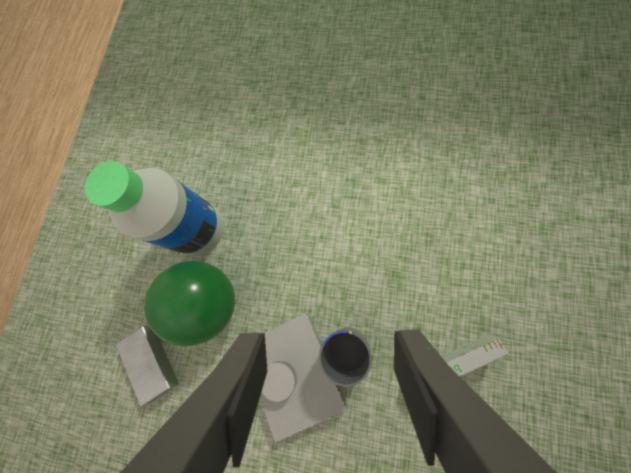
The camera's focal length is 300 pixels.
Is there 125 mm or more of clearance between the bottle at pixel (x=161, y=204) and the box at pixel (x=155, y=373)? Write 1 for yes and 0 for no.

0

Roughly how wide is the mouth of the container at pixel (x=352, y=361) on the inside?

33 mm

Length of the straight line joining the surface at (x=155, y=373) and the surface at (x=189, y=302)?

91 mm

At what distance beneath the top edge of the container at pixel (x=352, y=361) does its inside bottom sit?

47 mm

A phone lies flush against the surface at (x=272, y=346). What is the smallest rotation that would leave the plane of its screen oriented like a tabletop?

0°

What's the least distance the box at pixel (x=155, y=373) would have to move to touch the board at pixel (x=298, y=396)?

67 mm

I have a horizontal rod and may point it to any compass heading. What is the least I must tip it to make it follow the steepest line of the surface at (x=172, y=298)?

8°

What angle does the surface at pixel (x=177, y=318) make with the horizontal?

25°

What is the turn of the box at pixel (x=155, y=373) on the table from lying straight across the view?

57°

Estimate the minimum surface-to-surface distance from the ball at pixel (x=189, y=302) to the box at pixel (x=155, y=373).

26 mm

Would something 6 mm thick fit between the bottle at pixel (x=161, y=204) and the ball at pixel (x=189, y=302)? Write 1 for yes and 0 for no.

1

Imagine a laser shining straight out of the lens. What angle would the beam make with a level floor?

74°

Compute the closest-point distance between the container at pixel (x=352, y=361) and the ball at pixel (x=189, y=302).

77 mm

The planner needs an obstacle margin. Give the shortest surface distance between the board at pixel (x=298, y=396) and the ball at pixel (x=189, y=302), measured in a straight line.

19 mm

